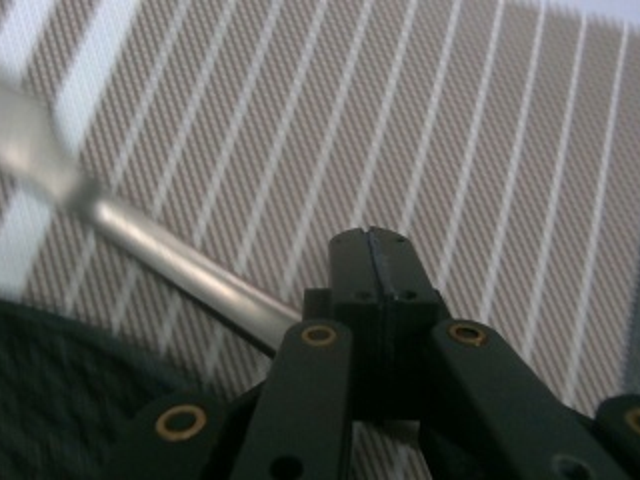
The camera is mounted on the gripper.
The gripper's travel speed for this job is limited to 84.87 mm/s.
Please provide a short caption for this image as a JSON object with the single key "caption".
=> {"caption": "A black robotic gripper beside a shiny metal object on a striped, woven-looking surface"}
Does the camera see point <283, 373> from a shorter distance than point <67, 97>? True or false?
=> true
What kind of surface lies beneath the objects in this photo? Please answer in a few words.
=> A striped, woven-looking mat or cloth
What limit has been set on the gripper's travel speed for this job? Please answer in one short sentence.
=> The gripper's travel speed is limited to 84.87 mm/s.
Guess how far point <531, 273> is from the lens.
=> approximately 117mm
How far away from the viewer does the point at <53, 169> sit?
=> approximately 114mm
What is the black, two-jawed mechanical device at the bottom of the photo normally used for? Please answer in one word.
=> Gripping
